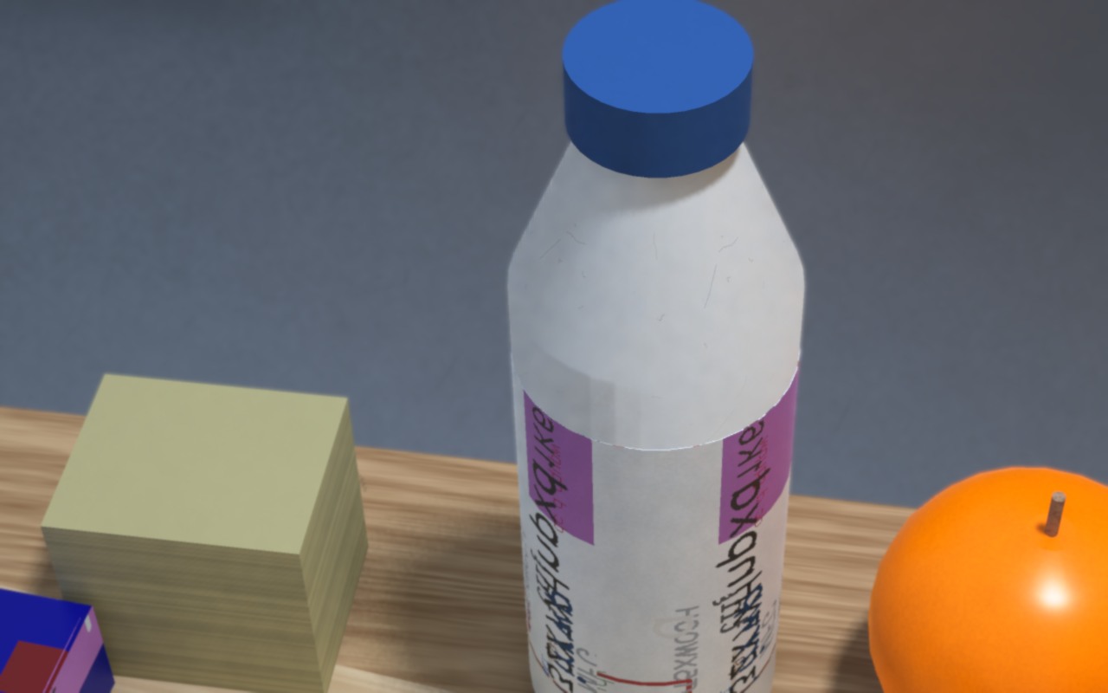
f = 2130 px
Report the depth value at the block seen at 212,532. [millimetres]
~414 mm
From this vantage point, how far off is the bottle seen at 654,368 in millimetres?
~350 mm
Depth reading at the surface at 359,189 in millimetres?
~1758 mm
